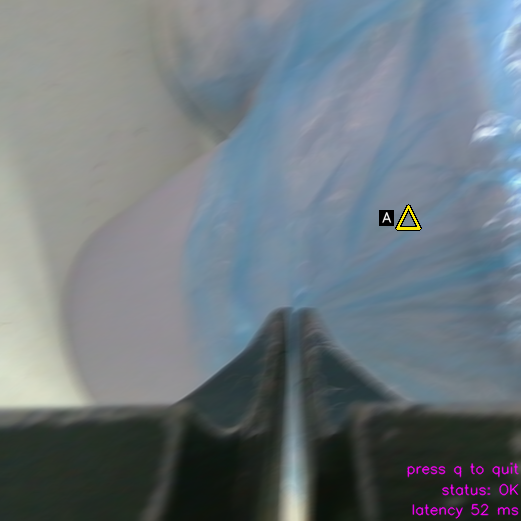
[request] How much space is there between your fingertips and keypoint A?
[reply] Approximately 48 millimeters
